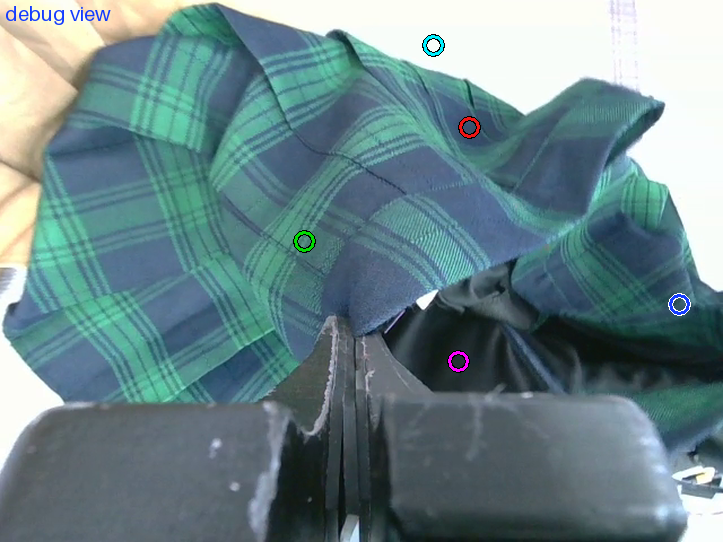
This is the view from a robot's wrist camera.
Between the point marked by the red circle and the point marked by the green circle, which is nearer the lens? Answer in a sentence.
Comparing how far the point marked by the green circle and the point marked by the red circle are from the camera, the nearer is the point marked by the green circle.

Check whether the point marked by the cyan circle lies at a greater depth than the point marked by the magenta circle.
Yes

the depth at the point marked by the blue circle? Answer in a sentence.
The depth of the point marked by the blue circle is 0.318 meters.

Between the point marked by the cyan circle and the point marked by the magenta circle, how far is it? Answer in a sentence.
Between the point marked by the magenta circle and the point marked by the cyan circle, the distance is 0.248 meters.

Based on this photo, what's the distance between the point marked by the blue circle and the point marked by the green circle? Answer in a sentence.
The distance from the point marked by the blue circle to the point marked by the green circle is 0.286 meters.

